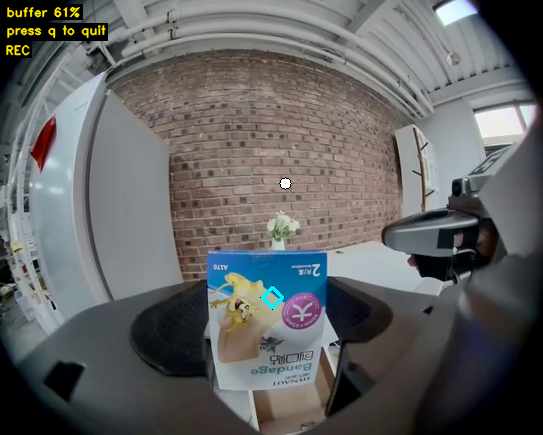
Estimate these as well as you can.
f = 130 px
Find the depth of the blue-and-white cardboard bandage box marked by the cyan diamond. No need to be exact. 7 centimetres
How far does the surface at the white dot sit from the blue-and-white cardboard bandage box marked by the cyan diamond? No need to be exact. 80 centimetres
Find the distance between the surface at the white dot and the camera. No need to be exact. 82 centimetres
